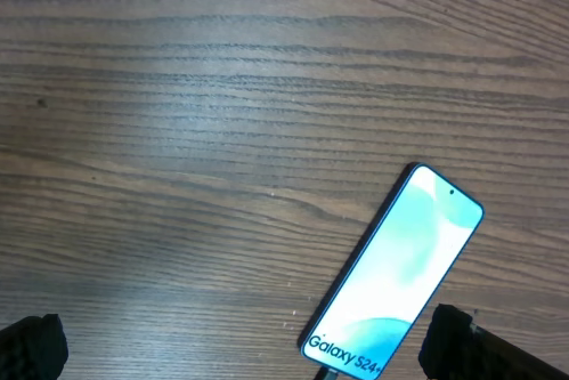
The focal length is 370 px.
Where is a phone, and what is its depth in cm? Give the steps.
Pixel: (429, 217)
Edge pixels: (330, 367), (451, 183)
Size in the image = √((451 − 330)² + (367 − 183)²) = 220 px
Real size ≈ 15.5 cm
Depth = focal length × real size / size in the image = 370 × 15.5 / 220 = 26.1 cm
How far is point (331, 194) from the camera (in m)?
0.24
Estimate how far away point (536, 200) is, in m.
0.29
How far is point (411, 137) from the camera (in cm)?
24.8
